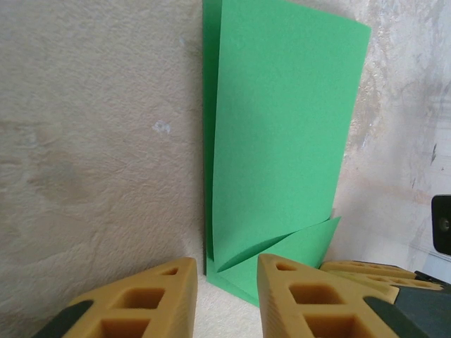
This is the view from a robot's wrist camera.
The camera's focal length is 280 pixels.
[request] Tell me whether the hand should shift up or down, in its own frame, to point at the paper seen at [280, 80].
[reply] up
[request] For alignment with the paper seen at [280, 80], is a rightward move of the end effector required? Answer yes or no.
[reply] yes
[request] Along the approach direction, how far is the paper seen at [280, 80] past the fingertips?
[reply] 4.0 cm
